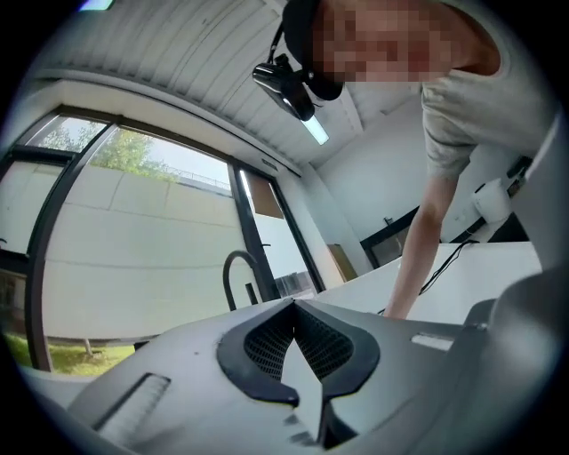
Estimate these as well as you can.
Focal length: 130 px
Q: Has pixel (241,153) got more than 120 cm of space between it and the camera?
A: Yes
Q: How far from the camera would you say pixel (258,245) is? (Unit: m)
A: 1.31 m
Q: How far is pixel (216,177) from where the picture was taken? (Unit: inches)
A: 60 in
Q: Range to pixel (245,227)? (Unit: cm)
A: 134 cm
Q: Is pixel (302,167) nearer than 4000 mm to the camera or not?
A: Yes
